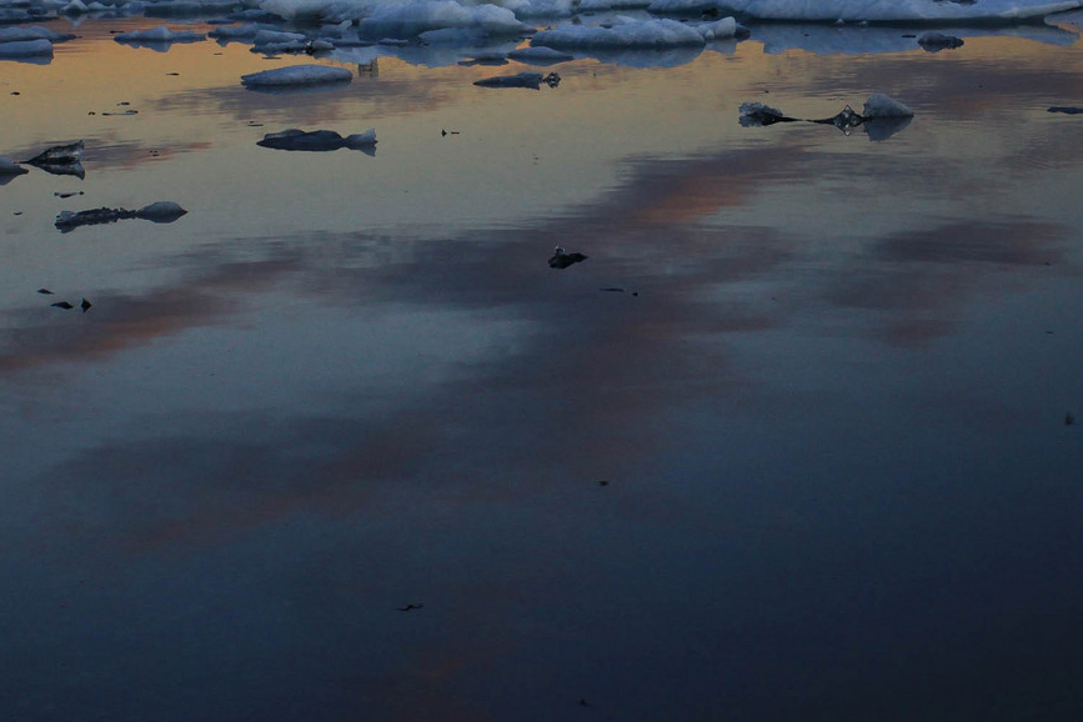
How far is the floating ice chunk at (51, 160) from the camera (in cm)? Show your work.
Opposite edges: (25, 163), (82, 163)
Physical span ~ 24.5 cm
Span in pixels = 82 - 25 = 57 px
Focal length ~ 1420 px
Depth = focal length * physical span / span in pixels = 1420 * 24.5 / 57 = 610.4 cm
